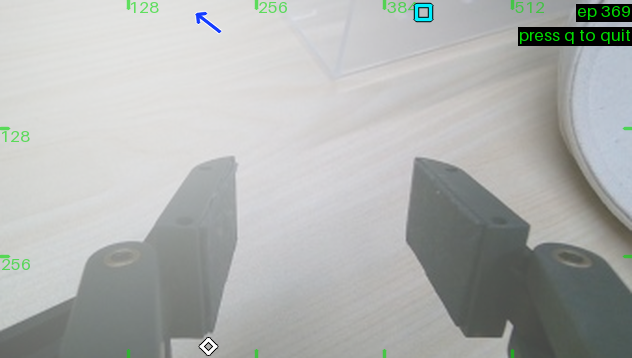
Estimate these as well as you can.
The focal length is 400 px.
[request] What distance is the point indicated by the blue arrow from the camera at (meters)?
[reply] about 0.205 metres
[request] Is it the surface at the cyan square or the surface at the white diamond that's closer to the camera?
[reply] the surface at the white diamond
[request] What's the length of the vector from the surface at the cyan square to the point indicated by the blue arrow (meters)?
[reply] about 0.111 metres
